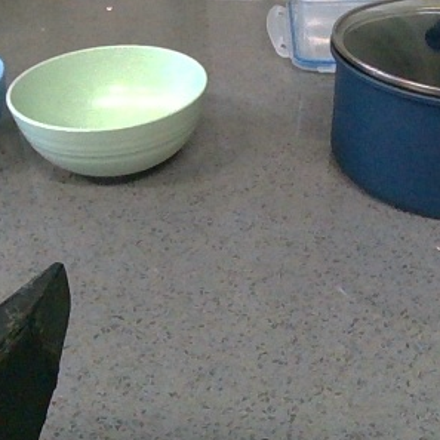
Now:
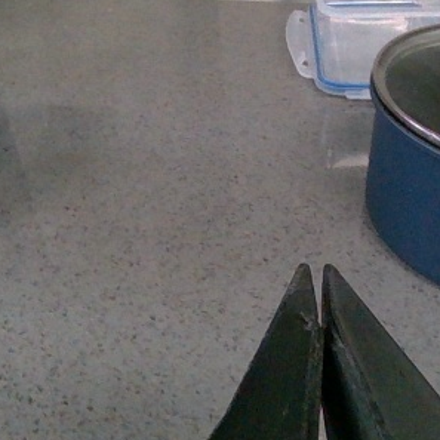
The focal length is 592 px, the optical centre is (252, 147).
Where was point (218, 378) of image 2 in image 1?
[207, 267]
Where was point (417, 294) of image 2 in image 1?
[371, 210]
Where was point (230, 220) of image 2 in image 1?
[217, 162]
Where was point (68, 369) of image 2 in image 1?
[86, 264]
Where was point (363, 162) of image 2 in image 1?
[330, 115]
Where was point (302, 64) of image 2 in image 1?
[281, 46]
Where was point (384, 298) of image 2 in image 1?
[344, 213]
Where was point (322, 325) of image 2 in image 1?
on the gripper
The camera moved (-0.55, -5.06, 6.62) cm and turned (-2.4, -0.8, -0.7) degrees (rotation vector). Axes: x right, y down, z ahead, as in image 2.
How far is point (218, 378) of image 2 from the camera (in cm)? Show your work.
In image 1: (207, 267)
Lens distortion: small
Without the rotation = (207, 267) rotated by (2.4, 0.8, 0.7) degrees = (214, 241)
Shift in y = 241 - 378 = -137 px
Pixels from centre = 241 - 147 = 94 px
Depth = (focal length * move down - pixels from centre * move ahead) / shift = (592 * (-5.06) - 94 * 6.62) / (-137) = (-2995.52 - 622.28) / (-137) = -3617.8 / (-137) = 26.4 cm
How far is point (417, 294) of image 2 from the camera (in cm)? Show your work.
In image 1: (371, 210)
Lens distortion: small
Without the rotation = (371, 210) rotated by (2.4, 0.8, 0.7) degrees = (379, 187)
Shift in y = 187 - 294 = -107 px
Pixels from centre = 187 - 147 = 40 px
Depth = (focal length * move down - pixels from centre * move ahead) / shift = (592 * (-5.06) - 40 * 6.62) / (-107) = (-2995.52 - 264.8) / (-107) = -3260.32 / (-107) = 30.5 cm
